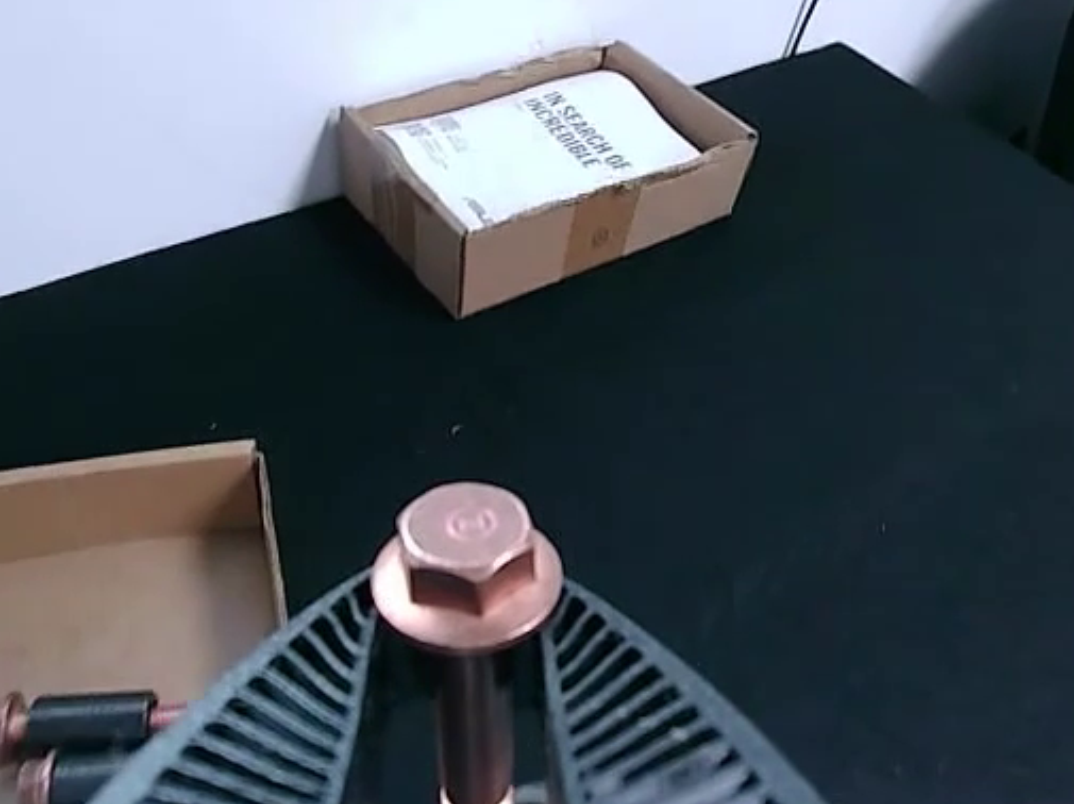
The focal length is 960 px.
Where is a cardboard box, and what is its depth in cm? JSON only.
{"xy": [479, 269], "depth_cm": 48.4}
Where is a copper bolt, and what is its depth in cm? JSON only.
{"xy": [464, 577], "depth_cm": 11.1}
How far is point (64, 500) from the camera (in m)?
0.371
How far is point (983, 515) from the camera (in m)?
0.446
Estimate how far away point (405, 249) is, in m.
0.529
